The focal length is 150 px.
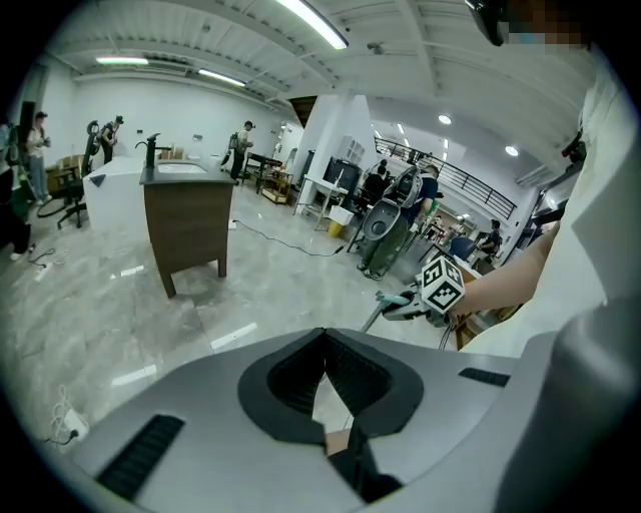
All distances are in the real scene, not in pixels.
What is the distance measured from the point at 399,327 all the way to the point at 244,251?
172.9cm

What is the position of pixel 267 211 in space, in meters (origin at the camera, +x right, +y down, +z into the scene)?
(-0.934, -0.774, 2.536)

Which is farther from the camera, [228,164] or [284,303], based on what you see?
[228,164]

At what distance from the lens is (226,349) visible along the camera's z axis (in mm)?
685

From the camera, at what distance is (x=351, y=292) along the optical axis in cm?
154.9

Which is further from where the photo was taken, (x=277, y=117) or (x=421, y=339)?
(x=277, y=117)

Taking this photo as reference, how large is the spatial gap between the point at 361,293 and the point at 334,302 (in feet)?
1.355

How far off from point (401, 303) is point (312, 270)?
1.317 m

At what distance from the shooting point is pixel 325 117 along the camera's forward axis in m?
2.673

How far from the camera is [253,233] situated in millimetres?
1777

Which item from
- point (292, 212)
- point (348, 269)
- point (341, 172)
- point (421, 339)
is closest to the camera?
point (421, 339)

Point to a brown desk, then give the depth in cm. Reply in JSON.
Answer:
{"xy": [184, 225], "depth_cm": 63.6}

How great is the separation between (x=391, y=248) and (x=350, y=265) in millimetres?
595

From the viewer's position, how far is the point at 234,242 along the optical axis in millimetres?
1490

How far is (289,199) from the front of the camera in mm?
3299

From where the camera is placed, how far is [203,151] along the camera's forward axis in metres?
3.254

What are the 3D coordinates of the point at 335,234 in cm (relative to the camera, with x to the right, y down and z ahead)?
(24.7, -36.7, 264.5)

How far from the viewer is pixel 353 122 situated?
3.333m
